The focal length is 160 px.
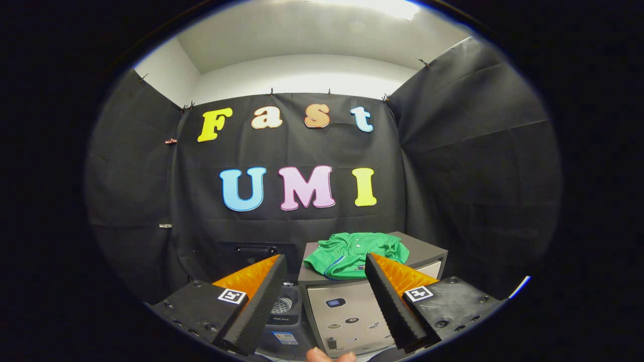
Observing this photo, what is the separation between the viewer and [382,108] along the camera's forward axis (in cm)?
128.8

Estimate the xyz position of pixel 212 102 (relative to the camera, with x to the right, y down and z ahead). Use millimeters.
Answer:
(-1000, -865, 993)

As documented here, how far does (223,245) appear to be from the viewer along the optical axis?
1.864 feet

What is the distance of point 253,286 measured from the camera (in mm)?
82

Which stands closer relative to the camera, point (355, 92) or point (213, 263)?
point (213, 263)

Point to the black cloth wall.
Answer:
(468,166)

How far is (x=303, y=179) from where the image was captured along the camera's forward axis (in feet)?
3.48

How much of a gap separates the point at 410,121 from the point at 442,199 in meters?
0.66

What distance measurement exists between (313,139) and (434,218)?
103.6 centimetres

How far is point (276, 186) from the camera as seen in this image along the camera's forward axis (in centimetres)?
101.0

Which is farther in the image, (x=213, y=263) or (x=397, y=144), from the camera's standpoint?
(x=397, y=144)

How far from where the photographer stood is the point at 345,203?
109.0cm

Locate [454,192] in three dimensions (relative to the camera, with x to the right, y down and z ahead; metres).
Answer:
(0.700, 0.030, 0.700)

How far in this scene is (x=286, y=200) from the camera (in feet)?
3.31

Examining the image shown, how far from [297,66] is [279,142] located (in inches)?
43.39

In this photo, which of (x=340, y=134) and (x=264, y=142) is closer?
(x=264, y=142)

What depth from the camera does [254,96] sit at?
42.91 inches

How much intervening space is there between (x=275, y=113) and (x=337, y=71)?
904 mm
